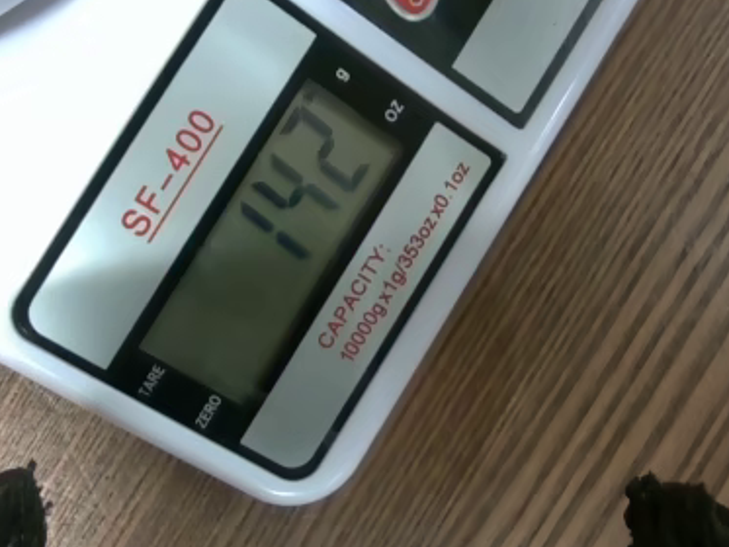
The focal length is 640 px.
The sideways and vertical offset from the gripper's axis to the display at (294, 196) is 0.9 cm to the left and 3.9 cm up.
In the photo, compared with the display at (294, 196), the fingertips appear lower.
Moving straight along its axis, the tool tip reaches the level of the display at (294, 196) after 3.0 cm.
